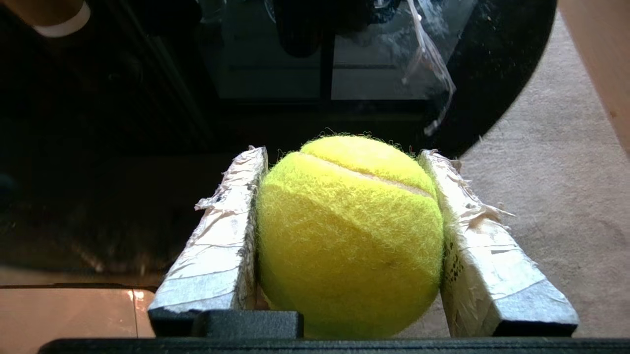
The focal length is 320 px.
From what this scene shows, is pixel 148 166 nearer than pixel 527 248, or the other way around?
pixel 148 166

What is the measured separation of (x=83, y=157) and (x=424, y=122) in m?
0.312

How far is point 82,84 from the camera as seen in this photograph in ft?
1.033

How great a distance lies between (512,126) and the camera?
0.802m

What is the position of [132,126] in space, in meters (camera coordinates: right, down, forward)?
(-0.171, -0.049, 0.294)

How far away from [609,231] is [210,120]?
853mm

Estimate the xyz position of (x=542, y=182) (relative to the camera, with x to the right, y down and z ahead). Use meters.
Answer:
(0.533, 0.008, 0.735)

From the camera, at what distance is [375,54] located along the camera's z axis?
331 mm

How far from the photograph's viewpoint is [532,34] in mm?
345

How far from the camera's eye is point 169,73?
32.1cm

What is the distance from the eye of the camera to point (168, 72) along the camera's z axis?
32.3cm

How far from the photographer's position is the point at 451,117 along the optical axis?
0.302 meters

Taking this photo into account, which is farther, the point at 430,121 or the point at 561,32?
the point at 561,32

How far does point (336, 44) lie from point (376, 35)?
0.149 ft

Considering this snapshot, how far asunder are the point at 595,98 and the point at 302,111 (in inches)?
37.30

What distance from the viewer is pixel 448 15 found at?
0.355m

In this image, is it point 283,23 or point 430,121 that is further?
point 283,23
